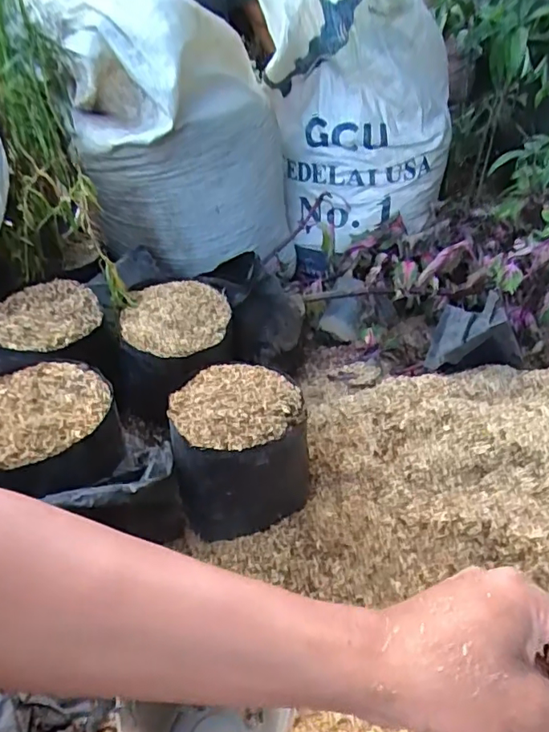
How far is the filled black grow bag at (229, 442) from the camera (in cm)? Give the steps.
Endpoints: (235, 363), (235, 539)
Actual size ≈ 20.5 cm
Size in pixels = 539 - 363 = 176 px
Focal length ≈ 550 px
Depth = focal length · actual size / size in pixels = 550 · 20.5 / 176 = 64.1 cm
